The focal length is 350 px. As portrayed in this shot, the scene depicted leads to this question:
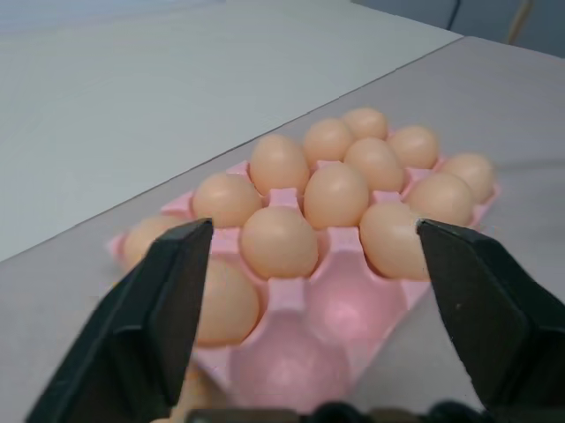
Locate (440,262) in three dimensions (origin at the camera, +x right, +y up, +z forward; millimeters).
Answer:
(42, -13, 92)

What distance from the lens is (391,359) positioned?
0.174 metres

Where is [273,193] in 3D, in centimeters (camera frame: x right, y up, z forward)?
(-0.6, 1.2, 20.6)

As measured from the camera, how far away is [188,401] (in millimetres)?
131

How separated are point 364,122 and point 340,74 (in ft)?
0.672

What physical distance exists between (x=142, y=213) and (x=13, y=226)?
0.257ft

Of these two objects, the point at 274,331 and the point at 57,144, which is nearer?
the point at 274,331

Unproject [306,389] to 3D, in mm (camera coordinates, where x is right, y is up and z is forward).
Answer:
(10, -73, 143)

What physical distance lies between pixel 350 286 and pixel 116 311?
0.137 m

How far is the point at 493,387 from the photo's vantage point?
0.069 metres

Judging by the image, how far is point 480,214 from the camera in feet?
0.726

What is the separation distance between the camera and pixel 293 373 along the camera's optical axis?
0.148 metres

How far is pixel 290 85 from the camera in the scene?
41.0cm

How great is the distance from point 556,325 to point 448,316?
29 mm

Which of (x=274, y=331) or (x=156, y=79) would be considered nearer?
(x=274, y=331)

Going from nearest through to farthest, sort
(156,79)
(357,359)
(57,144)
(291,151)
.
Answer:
(357,359) → (291,151) → (57,144) → (156,79)

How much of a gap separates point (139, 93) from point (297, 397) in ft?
1.138

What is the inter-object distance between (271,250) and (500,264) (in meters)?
0.110

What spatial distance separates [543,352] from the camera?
6.1 centimetres

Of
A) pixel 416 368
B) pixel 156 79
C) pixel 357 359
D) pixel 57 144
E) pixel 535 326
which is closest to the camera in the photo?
pixel 535 326

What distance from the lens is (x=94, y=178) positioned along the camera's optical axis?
10.24 inches

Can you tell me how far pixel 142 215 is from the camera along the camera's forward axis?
0.235 m

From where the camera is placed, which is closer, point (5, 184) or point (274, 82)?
point (5, 184)
